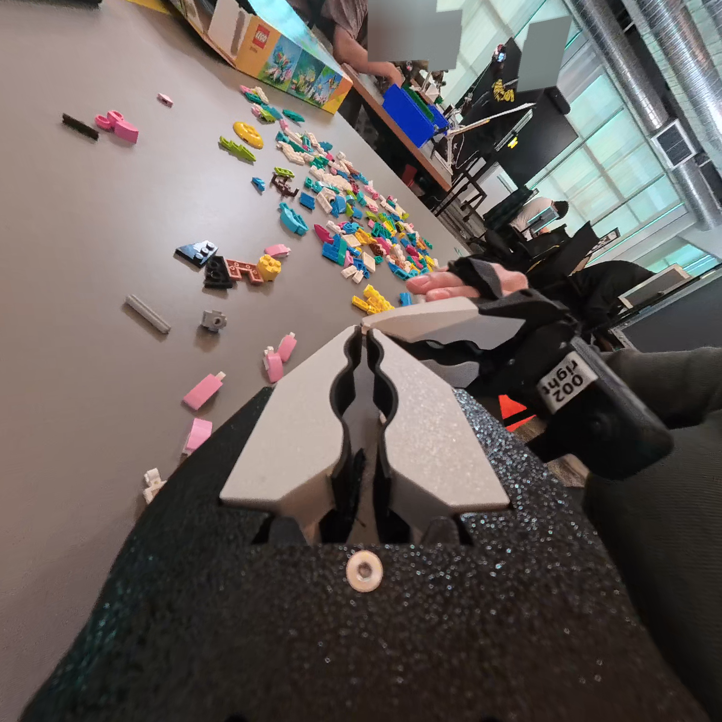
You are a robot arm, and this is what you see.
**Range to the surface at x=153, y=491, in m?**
Maybe 0.113 m.

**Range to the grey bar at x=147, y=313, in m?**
Maybe 0.147 m.

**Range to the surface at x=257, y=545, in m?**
Maybe 0.058 m.

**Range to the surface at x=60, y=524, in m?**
Maybe 0.097 m.

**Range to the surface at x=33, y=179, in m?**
Maybe 0.150 m.

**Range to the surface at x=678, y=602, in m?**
Maybe 0.182 m.

